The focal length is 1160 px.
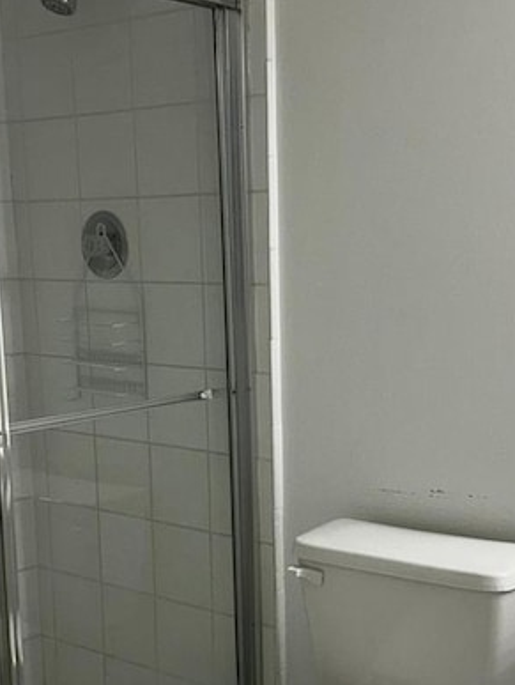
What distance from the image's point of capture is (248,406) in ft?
8.64

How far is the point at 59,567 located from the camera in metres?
2.52

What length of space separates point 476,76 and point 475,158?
0.15 m

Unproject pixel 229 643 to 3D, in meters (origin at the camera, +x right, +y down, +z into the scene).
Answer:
(-0.07, 0.71, 2.67)

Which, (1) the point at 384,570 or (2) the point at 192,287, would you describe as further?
(2) the point at 192,287

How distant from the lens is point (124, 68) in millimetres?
2485

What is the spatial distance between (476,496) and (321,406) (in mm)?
415

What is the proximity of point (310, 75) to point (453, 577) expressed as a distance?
1086 mm

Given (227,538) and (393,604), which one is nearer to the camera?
(393,604)

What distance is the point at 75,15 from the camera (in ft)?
7.82

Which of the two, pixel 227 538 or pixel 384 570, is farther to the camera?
pixel 227 538

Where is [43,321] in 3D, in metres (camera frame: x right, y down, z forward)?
(-0.44, -0.04, 2.40)

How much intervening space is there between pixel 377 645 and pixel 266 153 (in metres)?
1.06

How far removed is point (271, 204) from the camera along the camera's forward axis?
253 centimetres

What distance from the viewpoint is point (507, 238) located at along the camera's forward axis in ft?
7.25

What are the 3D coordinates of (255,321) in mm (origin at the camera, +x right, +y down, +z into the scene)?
(-4, -45, 2593)

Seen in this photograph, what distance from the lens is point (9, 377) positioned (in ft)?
7.53

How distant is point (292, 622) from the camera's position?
2.60 metres

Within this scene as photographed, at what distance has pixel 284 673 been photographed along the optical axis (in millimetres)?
2632

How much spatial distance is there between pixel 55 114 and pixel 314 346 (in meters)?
0.72

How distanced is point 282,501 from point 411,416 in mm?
407
